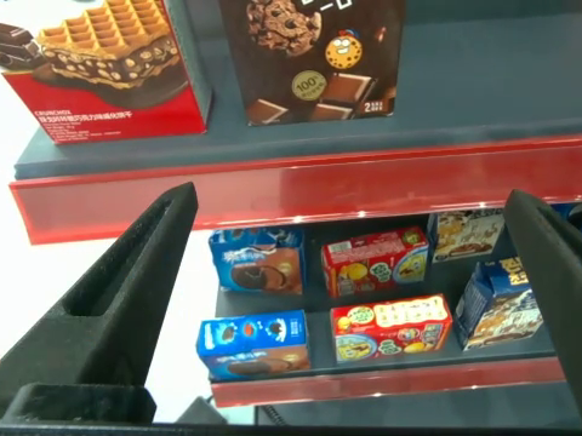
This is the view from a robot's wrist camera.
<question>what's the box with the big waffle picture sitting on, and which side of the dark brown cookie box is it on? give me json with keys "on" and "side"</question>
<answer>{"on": "upper shelf", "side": "left"}</answer>
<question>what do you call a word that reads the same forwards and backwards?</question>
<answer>a palindrome</answer>
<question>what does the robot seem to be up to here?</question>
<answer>probably picking or stocking snack boxes on a shelf</answer>
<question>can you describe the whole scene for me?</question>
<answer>it's a view of a dark grey shelf unit with red front edges, stocked with boxed snacks. two larger boxes with waffle and cookie pictures stand on the upper level, and smaller blue, red and brown boxes are lined up on the level below. dark gripper fingers frame the view on the left and right.</answer>
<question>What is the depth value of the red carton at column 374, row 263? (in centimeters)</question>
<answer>51.8</answer>
